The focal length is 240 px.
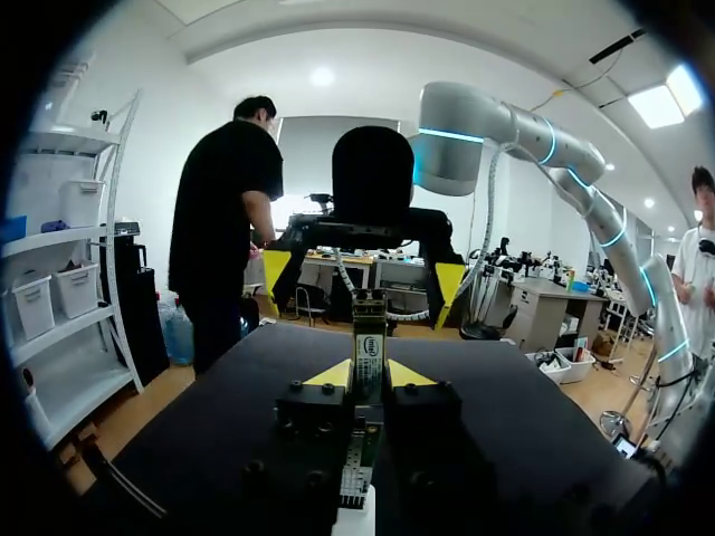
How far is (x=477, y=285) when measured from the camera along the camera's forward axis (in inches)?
94.02

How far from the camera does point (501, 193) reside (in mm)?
2562

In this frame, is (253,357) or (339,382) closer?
(339,382)

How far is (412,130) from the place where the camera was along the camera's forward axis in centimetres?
258.3

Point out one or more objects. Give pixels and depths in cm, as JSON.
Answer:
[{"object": "module", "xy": [369, 336], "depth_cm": 10.4}]

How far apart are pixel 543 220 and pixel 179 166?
13.994ft

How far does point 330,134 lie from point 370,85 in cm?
97.6

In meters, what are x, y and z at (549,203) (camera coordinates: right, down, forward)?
(2.515, -0.967, 2.461)

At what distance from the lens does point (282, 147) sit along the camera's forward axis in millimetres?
2741

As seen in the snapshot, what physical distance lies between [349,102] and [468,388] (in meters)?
2.934

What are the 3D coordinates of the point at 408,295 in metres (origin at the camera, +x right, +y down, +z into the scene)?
(0.479, 0.269, 2.804)

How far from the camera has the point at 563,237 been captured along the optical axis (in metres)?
2.262

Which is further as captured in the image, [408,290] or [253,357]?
[408,290]

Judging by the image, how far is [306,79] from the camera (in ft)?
5.710

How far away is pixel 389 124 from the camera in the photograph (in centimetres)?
261.1

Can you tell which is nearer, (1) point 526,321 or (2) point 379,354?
(2) point 379,354

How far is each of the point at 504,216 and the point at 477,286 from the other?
1051 mm

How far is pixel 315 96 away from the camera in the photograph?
6.908 feet
